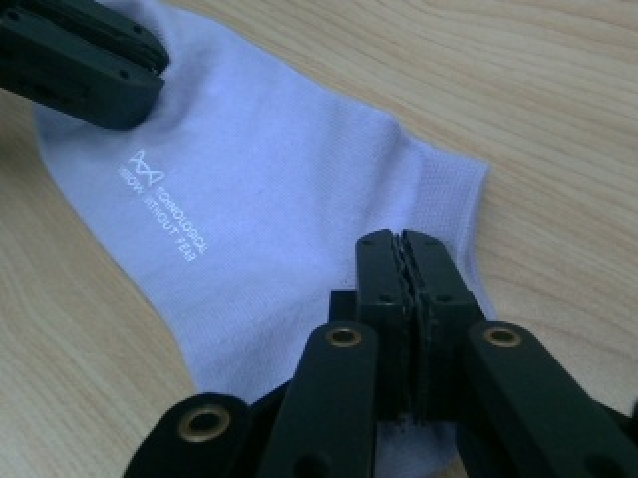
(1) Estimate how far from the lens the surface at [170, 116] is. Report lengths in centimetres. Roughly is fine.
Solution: 15cm
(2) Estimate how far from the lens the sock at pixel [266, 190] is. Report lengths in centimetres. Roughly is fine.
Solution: 12cm
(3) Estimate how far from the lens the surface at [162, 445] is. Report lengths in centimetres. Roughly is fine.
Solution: 5cm
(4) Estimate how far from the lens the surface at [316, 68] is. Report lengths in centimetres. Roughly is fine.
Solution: 16cm
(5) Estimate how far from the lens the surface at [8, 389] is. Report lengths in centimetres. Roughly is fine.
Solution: 12cm
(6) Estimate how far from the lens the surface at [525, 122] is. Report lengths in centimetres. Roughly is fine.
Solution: 13cm
